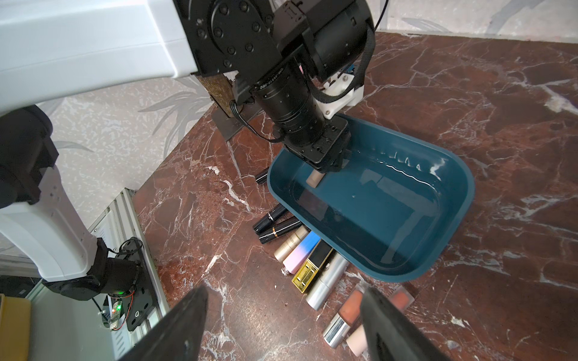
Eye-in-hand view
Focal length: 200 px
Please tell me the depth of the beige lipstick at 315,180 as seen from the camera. 0.354 metres
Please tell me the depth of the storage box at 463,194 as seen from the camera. 0.220 metres
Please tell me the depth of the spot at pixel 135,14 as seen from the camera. 0.132 metres
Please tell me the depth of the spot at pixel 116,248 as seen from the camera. 0.526 metres
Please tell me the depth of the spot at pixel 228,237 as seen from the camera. 0.399 metres
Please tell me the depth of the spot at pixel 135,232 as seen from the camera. 0.533 metres
